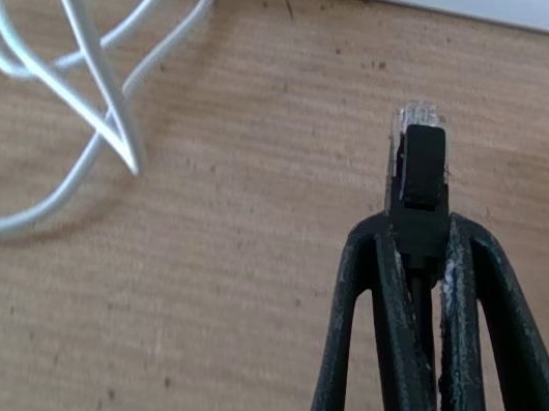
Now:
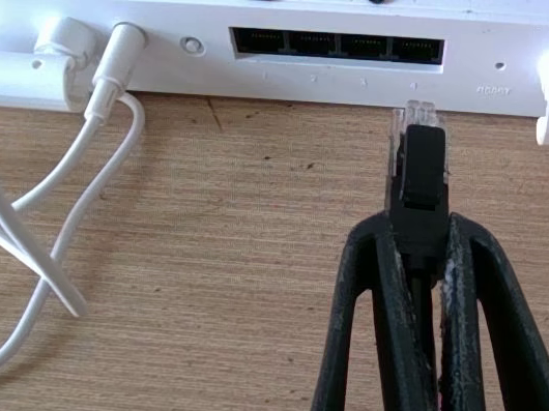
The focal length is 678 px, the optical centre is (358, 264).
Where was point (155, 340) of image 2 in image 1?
[206, 217]
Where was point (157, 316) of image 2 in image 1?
[210, 194]
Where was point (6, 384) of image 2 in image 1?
[48, 241]
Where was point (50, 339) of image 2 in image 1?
[96, 202]
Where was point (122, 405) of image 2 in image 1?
[166, 277]
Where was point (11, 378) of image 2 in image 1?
[54, 236]
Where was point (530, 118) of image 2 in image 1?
out of view
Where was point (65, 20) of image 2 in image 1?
out of view
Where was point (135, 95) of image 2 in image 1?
out of view
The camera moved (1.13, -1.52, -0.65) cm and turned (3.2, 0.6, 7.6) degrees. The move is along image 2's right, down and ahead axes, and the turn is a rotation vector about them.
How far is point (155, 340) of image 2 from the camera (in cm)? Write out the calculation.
In image 1: (206, 217)
Lens distortion: small
With the camera's turn undone = (206, 217) rotated by (-3.2, -0.6, -7.6) degrees = (196, 276)
Shift in y = 276 - 340 = -64 px
Pixels from centre = 276 - 264 = 12 px
Depth = (focal length * move down - pixels from centre * move ahead) / shift = (678 * (-1.52) - 12 * (-0.65)) / (-64) = (-1030.56 - (-7.8)) / (-64) = -1022.76 / (-64) = 16.0 cm
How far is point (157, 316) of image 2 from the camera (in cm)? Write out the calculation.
In image 1: (210, 194)
Lens distortion: small
With the camera's turn undone = (210, 194) rotated by (-3.2, -0.6, -7.6) degrees = (198, 252)
Shift in y = 252 - 316 = -64 px
Pixels from centre = 252 - 264 = -12 px
Depth = (focal length * move down - pixels from centre * move ahead) / shift = (678 * (-1.52) - (-12) * (-0.65)) / (-64) = (-1030.56 - 7.8) / (-64) = -1038.36 / (-64) = 16.2 cm
